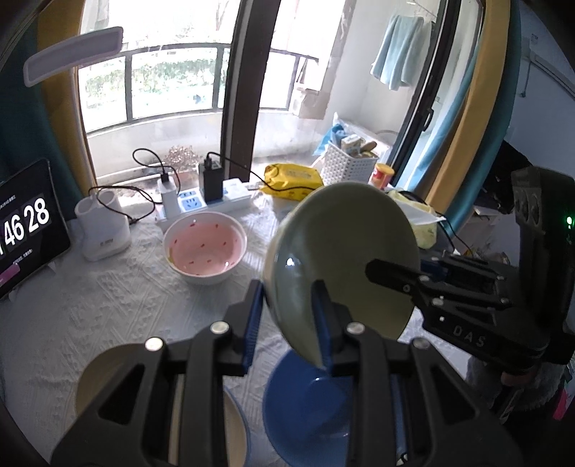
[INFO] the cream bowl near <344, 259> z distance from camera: 0.168 m
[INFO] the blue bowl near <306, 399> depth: 0.199 m
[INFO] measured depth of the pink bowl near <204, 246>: 0.338 m
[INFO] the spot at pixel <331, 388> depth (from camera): 0.213 m
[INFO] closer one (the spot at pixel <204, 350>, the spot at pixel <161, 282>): the spot at pixel <204, 350>
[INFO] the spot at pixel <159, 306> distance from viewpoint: 0.258 m
